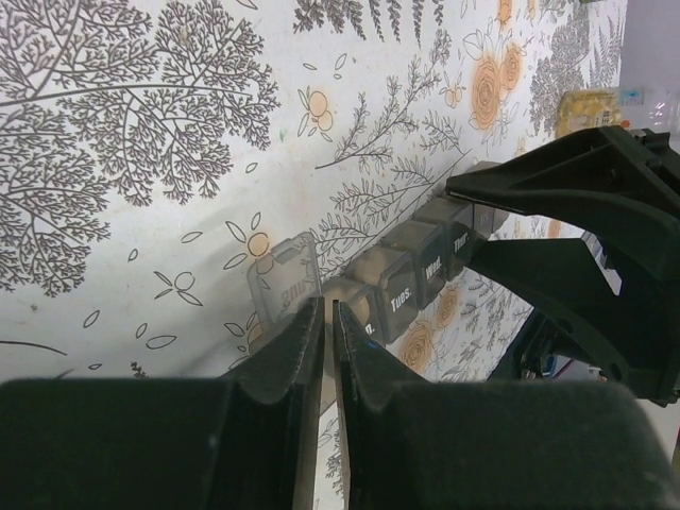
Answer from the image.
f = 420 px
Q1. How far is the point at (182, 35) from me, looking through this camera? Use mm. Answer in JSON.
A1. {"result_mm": 122}

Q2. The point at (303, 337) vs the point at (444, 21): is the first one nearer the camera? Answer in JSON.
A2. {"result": true}

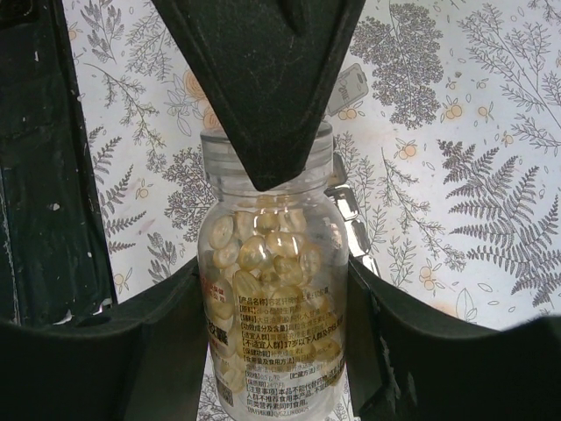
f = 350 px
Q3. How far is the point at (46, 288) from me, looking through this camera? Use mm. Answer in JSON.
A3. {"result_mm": 275}

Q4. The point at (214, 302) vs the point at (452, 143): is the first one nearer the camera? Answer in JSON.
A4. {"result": true}

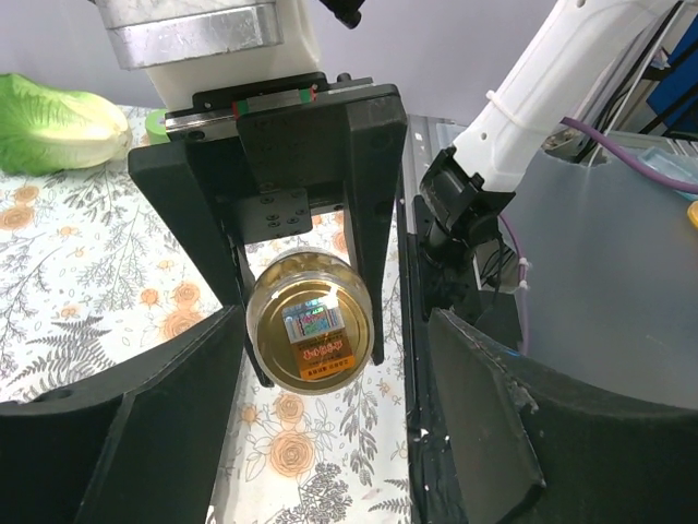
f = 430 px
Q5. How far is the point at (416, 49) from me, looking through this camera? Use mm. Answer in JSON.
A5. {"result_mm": 626}

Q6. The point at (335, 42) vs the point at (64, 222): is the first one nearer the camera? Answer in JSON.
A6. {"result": false}

